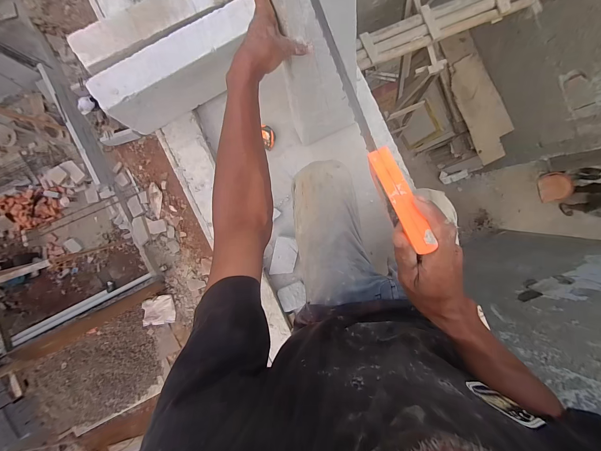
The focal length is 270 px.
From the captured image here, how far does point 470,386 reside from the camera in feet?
0.983

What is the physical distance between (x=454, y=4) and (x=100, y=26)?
2499mm

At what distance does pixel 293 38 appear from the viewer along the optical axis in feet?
1.342

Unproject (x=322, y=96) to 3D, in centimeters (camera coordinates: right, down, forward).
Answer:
(5.0, -28.7, 59.4)

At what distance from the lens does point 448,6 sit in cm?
204.1

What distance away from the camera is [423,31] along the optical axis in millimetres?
2031

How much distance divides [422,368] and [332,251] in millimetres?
258

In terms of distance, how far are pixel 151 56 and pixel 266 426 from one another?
720 mm

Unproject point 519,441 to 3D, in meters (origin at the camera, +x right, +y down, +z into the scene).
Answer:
(0.181, 0.179, 0.219)

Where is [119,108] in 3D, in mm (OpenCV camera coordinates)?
(-417, -268, 611)

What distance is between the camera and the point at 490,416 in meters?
0.242

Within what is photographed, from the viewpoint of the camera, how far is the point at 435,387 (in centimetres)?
26.7

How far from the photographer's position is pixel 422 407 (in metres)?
0.225

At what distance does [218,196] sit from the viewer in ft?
1.102

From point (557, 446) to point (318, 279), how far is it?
376 mm

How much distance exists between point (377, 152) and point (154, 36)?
0.618m

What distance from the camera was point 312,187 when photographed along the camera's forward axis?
1.735 feet

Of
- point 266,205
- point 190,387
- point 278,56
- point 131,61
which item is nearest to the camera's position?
point 190,387

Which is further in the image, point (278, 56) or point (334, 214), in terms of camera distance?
point (334, 214)

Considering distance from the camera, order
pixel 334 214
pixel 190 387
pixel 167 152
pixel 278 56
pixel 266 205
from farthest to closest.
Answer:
pixel 167 152 → pixel 334 214 → pixel 278 56 → pixel 266 205 → pixel 190 387

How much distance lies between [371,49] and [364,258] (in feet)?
6.962

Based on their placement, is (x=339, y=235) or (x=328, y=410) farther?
(x=339, y=235)

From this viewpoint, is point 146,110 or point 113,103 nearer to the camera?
point 113,103
